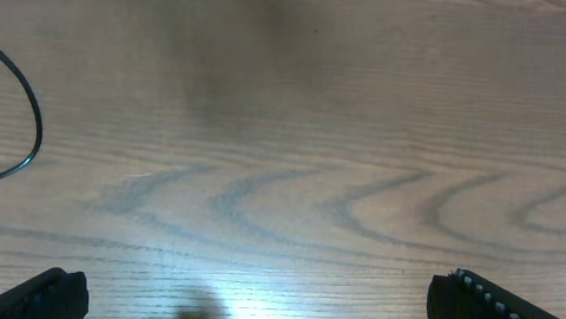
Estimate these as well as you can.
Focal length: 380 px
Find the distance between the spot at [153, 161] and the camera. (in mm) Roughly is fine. 352 mm
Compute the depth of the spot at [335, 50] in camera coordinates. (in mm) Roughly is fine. 387 mm
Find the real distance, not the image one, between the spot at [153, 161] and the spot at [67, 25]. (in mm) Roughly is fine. 152 mm
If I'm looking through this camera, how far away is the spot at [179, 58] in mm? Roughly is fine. 362 mm
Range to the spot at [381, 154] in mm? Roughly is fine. 387 mm
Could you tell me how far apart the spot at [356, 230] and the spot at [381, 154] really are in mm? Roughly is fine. 80 mm
